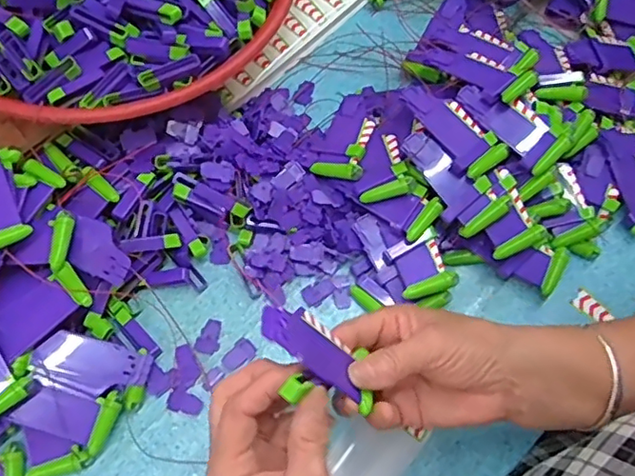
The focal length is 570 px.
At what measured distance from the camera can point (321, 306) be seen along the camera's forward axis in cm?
45.4

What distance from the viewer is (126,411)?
41.3 cm

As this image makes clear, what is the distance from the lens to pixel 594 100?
48.1cm

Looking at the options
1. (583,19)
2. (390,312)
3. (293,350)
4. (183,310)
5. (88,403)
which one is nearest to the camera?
(293,350)

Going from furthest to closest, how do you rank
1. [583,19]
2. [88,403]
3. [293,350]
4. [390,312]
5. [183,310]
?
[583,19] > [183,310] > [88,403] > [390,312] > [293,350]

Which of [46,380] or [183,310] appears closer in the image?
[46,380]

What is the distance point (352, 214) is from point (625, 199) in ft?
0.746

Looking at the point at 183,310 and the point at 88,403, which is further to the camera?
the point at 183,310

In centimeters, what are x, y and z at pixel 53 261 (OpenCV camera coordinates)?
(-18.6, 1.6, 39.9)

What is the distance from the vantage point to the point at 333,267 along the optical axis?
0.459 metres

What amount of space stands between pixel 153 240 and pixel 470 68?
292mm

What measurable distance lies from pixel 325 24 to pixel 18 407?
409mm

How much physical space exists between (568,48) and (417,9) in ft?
0.478

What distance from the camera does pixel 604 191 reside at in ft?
1.548

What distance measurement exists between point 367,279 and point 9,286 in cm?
26.0

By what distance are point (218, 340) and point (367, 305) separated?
119 millimetres

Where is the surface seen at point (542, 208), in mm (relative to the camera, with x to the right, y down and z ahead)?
(181, -24, 456)

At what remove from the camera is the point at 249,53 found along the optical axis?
0.445m

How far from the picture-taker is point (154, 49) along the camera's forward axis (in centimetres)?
42.8

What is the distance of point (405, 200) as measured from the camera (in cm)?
44.9

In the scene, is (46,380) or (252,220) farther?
(252,220)

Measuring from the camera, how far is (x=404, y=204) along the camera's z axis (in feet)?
1.474

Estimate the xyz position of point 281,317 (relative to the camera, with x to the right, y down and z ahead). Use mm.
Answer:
(-19, 42, 303)
